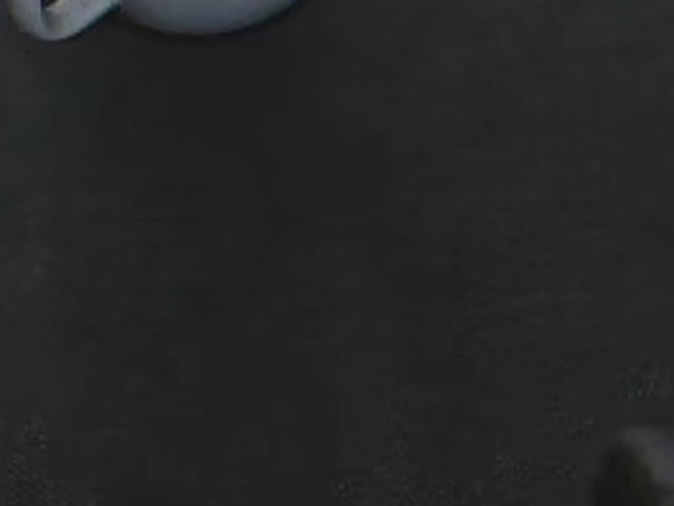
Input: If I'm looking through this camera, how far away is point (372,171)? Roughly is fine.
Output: 12 inches.
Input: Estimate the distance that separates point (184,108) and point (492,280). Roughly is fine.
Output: 4 inches.
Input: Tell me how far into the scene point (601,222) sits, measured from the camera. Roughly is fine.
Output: 11 inches.
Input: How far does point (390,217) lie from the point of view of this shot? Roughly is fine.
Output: 11 inches.
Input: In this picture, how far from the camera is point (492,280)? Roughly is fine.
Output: 11 inches.
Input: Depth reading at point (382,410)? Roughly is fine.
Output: 10 inches.
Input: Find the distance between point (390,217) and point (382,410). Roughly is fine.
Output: 2 inches.
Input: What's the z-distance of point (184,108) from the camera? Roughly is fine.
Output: 12 inches.
